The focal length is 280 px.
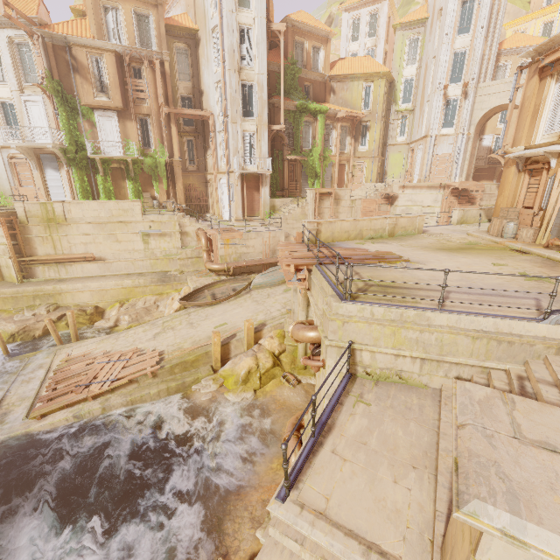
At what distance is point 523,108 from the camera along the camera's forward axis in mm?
14617

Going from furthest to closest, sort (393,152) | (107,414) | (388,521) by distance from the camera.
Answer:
(393,152)
(107,414)
(388,521)

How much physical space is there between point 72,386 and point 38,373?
3381 mm

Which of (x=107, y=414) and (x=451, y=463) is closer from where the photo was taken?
(x=451, y=463)

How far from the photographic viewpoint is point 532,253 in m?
11.9

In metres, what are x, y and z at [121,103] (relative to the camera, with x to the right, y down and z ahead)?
(-13.25, -14.71, 23.36)

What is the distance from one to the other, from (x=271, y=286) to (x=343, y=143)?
22.2 metres

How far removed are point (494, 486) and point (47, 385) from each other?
18060 mm

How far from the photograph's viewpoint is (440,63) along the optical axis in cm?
2670

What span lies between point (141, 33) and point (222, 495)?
32.4m

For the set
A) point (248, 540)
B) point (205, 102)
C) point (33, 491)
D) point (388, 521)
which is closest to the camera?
point (388, 521)

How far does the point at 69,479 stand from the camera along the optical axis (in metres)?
10.3

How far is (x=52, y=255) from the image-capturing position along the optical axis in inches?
826

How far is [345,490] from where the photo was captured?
452 centimetres

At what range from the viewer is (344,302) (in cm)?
694

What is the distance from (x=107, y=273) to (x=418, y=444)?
23.7m

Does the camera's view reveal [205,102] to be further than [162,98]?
Yes

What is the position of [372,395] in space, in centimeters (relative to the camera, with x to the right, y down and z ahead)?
(218, 271, 660)

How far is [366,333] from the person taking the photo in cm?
688

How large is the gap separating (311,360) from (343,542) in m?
4.71

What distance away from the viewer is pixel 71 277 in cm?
2147

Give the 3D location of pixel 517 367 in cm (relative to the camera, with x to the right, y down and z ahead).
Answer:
(516, 191, 608)

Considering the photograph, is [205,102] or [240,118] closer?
[240,118]
